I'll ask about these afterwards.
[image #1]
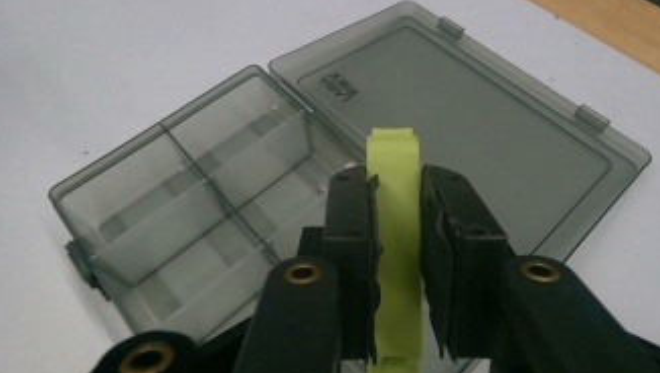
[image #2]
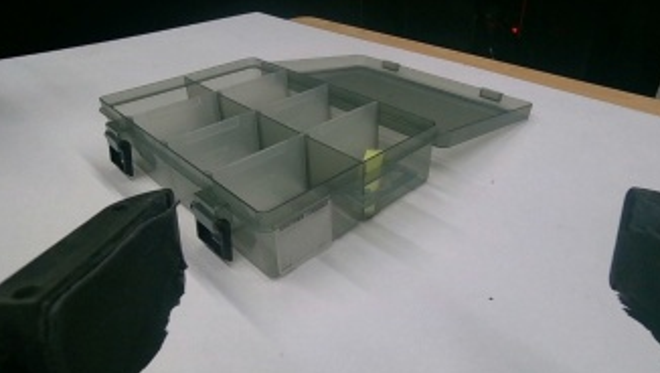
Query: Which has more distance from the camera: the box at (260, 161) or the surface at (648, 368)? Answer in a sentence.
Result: Out of the surface at (648, 368) and the box at (260, 161), the one further from the camera is the box at (260, 161).
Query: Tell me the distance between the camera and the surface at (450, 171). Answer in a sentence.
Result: The distance from the camera to the surface at (450, 171) is 29.5 centimetres.
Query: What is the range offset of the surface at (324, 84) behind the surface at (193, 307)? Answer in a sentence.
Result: The front-to-back separation from the surface at (193, 307) back to the surface at (324, 84) is 11.3 centimetres.
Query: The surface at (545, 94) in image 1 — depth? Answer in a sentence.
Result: The surface at (545, 94) in image 1 sits 27.4 centimetres from the camera.
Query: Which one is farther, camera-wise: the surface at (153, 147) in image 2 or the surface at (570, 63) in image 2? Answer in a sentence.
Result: Comparing the surface at (153, 147) in image 2 with the surface at (570, 63) in image 2, the object at greater depth is the surface at (570, 63) in image 2.
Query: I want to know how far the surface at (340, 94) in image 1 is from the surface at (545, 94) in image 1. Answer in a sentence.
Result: As the crow flies, the surface at (340, 94) in image 1 to the surface at (545, 94) in image 1 is 13.2 centimetres.
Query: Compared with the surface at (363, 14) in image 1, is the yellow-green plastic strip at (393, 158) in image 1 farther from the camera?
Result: No.
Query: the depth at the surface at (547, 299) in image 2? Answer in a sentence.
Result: Relative to the camera, the surface at (547, 299) in image 2 sits at a depth of 20.1 centimetres.
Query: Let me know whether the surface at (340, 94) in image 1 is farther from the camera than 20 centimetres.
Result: Yes.
